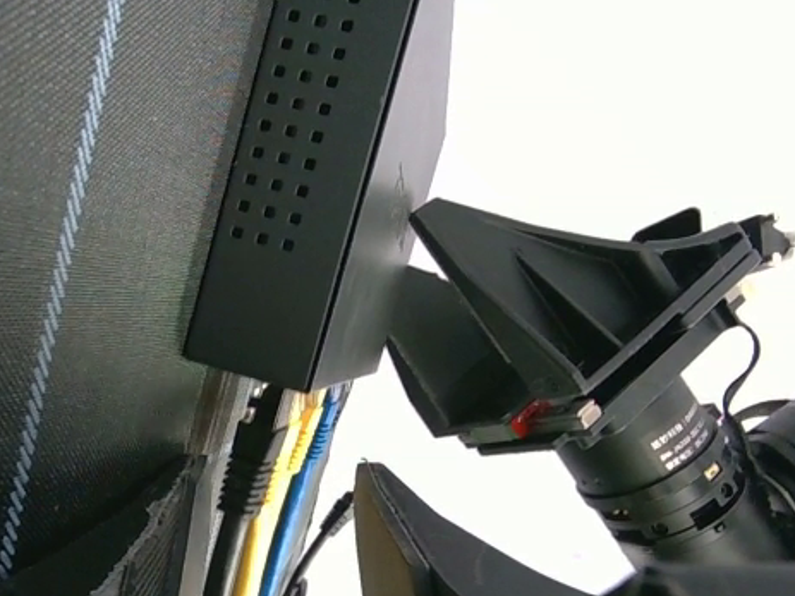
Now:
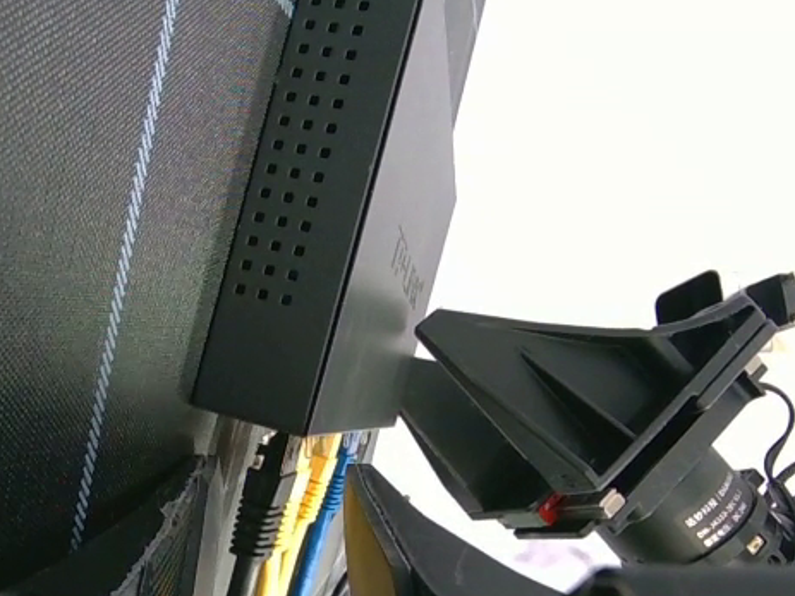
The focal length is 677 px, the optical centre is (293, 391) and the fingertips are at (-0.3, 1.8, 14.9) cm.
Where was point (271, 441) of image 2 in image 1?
[263, 394]
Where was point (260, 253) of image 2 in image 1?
[259, 192]
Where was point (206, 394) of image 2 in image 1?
[200, 347]
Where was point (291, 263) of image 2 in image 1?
[293, 205]
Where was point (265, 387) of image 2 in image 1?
[264, 338]
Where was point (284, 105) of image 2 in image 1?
[286, 25]
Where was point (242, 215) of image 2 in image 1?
[239, 149]
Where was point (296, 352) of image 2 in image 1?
[297, 303]
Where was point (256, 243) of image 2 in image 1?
[255, 181]
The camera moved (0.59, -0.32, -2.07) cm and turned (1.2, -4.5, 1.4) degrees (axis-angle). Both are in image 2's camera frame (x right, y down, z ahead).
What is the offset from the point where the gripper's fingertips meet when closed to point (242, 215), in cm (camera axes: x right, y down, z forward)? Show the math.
Match in image 1: (239, 149)
Lens distortion: small
With the camera's turn undone = (239, 149) rotated by (-1.2, 4.5, -1.4) degrees = (287, 166)
Disparity in y = 166 - 215 = -49 px
Pixels from centre = 166 - 391 = -225 px
Depth = (focal length * move down - pixels from centre * move ahead) / disparity = (677 * (-0.32) - (-225) * (-2.07)) / (-49) = (-216.64 - 465.75) / (-49) = -682.39 / (-49) = 13.9 cm
Right of the camera = (x - centre x) * depth / focal length = (242 - 293) * 13.9 / 677 = -1.0 cm
Down from the camera = (y - centre y) * depth / focal length = (215 - 391) * 13.9 / 677 = -3.6 cm
From the fingertips = (right, down, depth) - fingertips = (-1.0, -3.6, 13.9) - (-0.3, 1.8, 14.9) = (-0.7, -5.4, -1.0) cm
Between the fingers? no
